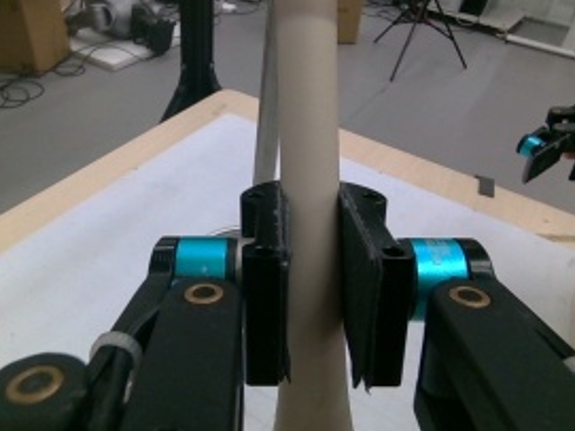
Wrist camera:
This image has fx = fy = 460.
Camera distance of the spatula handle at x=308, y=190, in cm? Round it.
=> 10 cm.
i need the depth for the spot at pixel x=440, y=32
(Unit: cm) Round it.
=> 316 cm, roughly.
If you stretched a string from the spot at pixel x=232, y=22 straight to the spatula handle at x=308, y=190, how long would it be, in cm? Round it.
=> Around 307 cm.
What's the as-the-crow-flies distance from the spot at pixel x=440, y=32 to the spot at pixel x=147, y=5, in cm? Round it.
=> Looks like 197 cm.
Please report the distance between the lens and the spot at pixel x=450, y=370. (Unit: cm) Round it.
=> The depth is 7 cm.
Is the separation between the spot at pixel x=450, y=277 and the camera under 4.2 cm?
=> No.
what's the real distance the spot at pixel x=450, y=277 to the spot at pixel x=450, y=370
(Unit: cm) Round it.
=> I'd say 2 cm.
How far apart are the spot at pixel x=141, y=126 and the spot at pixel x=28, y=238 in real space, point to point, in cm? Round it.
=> They're about 145 cm apart.
